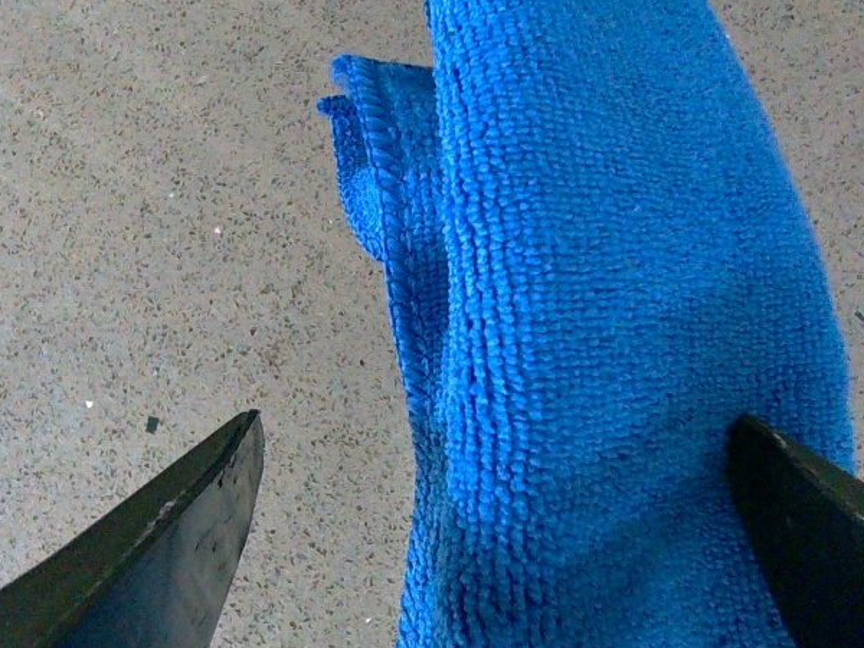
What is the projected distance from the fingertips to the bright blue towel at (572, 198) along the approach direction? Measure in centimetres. That'd be 0.9cm.
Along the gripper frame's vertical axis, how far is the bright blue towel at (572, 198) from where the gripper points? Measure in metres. It's 0.041m up.
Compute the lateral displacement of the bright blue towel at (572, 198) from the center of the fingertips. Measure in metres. 0.012m right, roughly.
